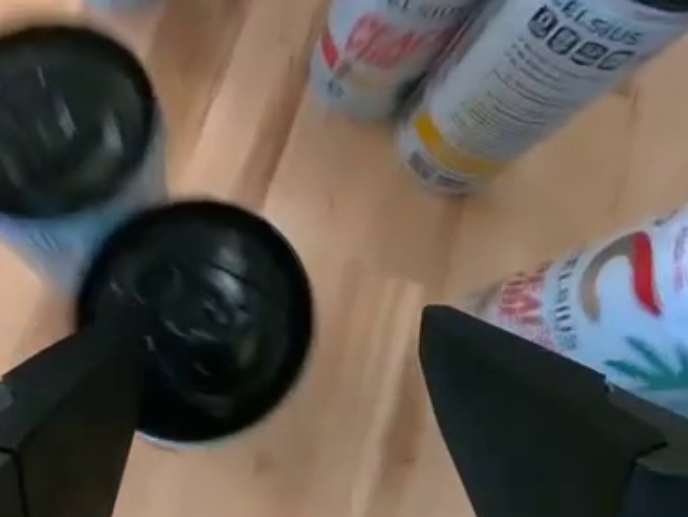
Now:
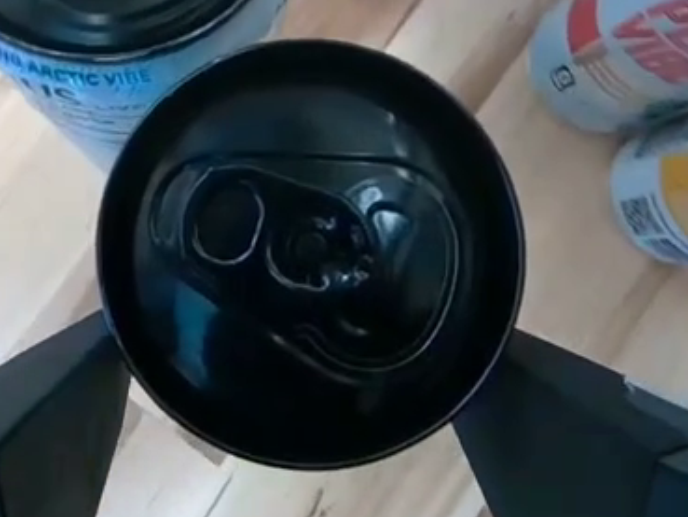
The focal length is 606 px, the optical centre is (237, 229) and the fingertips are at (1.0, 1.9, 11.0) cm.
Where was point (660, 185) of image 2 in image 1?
[421, 140]
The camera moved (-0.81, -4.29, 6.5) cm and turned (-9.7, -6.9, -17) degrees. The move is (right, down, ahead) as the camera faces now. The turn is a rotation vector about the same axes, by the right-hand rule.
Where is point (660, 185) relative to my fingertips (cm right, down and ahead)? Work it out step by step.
In image 1: (421, 140)
Lens distortion: small
With the camera's turn undone = (421, 140) rotated by (9.7, 6.9, 17) degrees = (547, 101)
Shift in x = 547 − 660 = -113 px
Pixels from centre = 547 − 237 = 310 px
Depth = (focal length × move right − pixels from centre × move ahead) / shift = (606 × (-0.81) − 310 × 6.5) / (-113) = (-490.86 − 2015) / (-113) = -2505.86 / (-113) = 22.2 cm
Right of the camera ≈ 15.7 cm
Down from the camera ≈ -1.6 cm
Offset = (right, down, depth) − fingertips = (15.7, -1.6, 22.2) − (1.0, 1.9, 11.0) = (14.7, -3.5, 11.2) cm
Is that point where the fingertips would close? no
